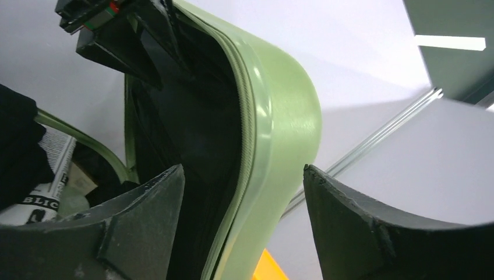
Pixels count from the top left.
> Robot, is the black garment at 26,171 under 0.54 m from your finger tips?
yes
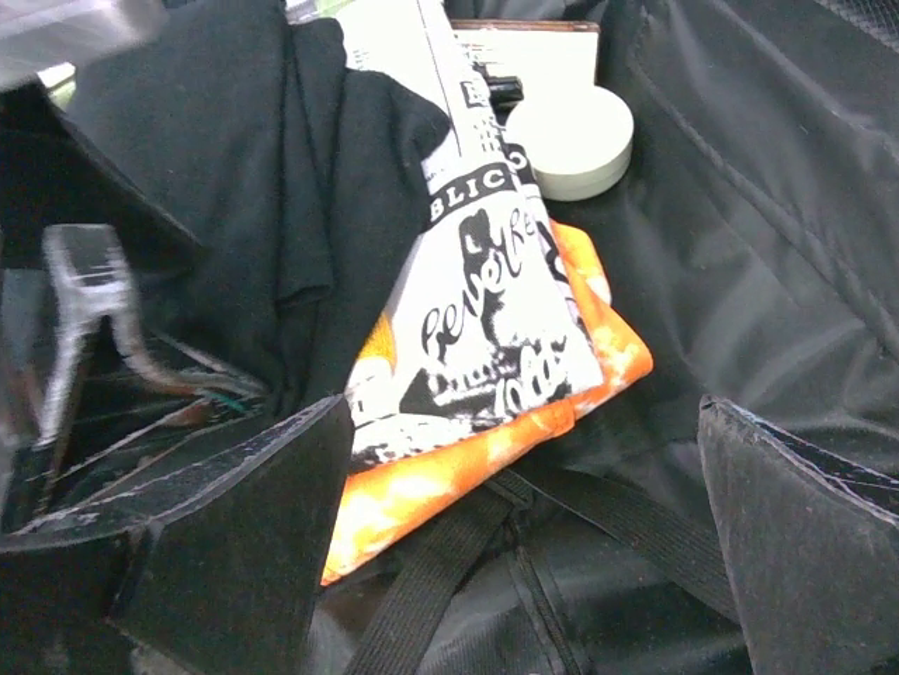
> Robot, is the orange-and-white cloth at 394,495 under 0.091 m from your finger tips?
no
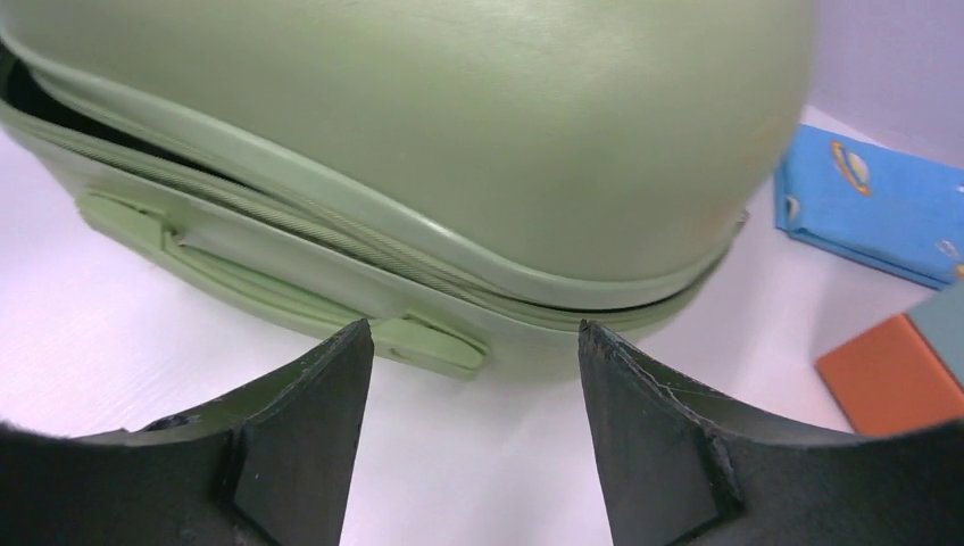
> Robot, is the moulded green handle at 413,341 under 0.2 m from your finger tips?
yes
